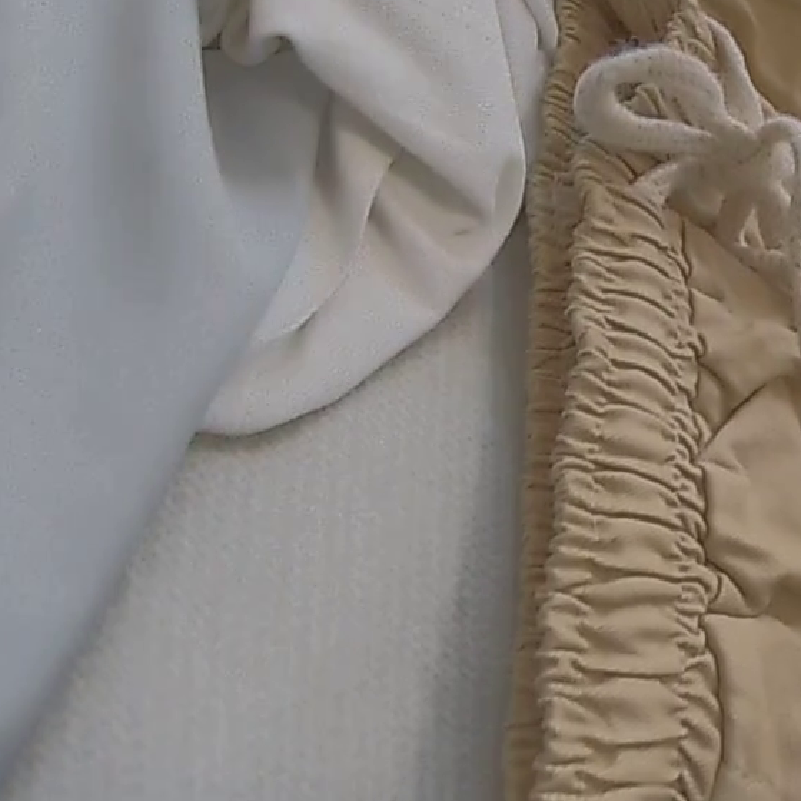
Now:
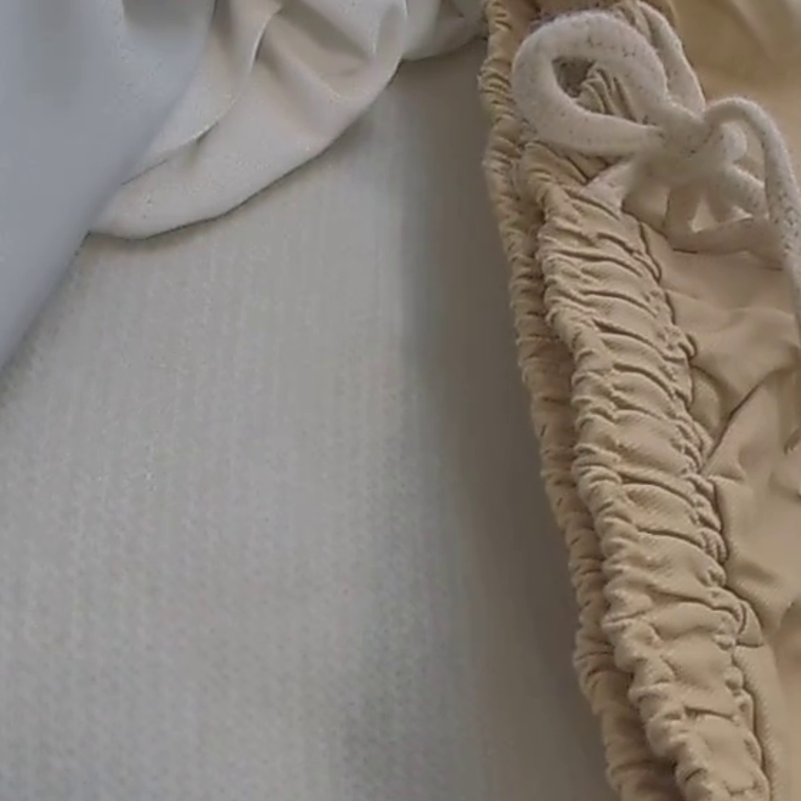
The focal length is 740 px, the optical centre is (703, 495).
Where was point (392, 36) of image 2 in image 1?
[509, 191]
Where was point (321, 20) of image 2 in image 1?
[434, 175]
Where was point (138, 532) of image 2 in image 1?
[266, 796]
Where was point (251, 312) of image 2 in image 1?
[371, 520]
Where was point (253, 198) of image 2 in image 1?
[365, 380]
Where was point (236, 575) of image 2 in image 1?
out of view
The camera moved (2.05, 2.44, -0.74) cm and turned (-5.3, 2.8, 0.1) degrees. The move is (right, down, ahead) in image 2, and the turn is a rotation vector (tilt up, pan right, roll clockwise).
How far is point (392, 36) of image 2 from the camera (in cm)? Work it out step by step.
Same point in image 1: (509, 191)
Lens distortion: too large to triangulate
Depth by eye ≈ 12.5 cm
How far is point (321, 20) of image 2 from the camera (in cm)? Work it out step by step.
Same point in image 1: (434, 175)
Lens distortion: too large to triangulate
Depth by eye ≈ 11.1 cm
